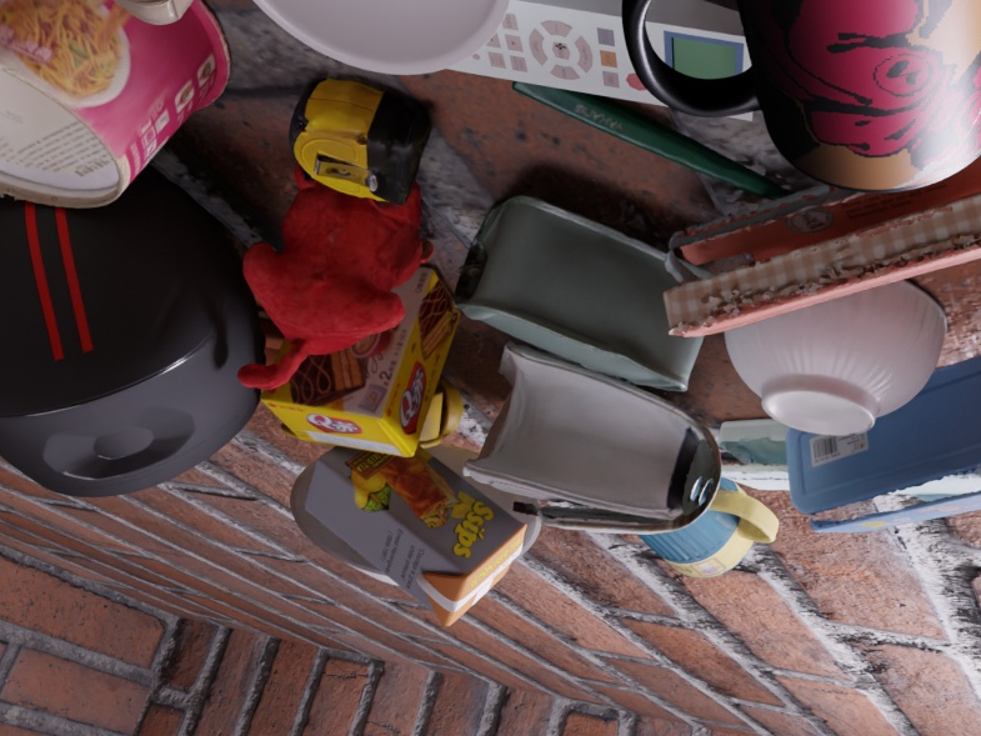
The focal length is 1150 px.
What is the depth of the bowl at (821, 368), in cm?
60.7
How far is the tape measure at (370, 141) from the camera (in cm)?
55.2
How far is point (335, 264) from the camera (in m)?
0.57
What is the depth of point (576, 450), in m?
0.67
